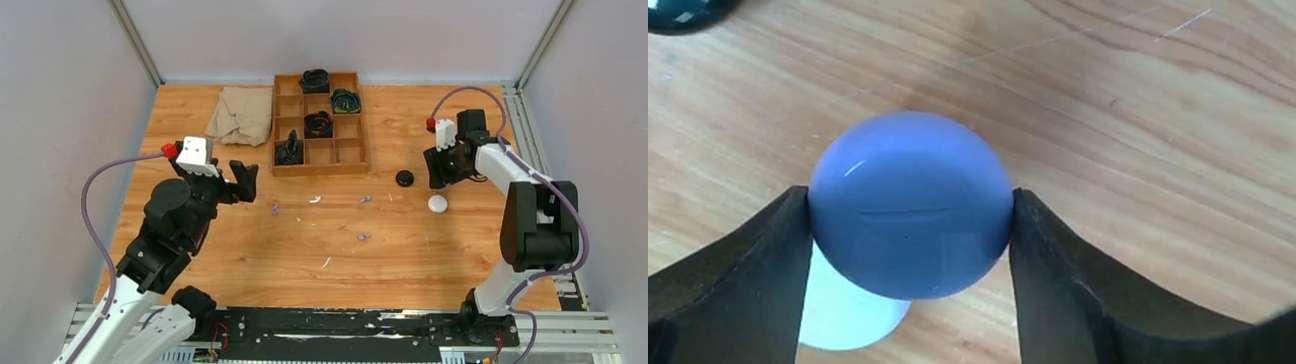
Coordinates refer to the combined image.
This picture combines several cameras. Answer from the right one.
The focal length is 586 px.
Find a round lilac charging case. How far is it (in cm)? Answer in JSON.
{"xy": [911, 204], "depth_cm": 12.8}
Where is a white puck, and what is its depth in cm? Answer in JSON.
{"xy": [849, 316], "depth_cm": 18.2}
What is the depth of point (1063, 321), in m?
0.087
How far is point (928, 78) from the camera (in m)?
0.172
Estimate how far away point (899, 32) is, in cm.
16.7
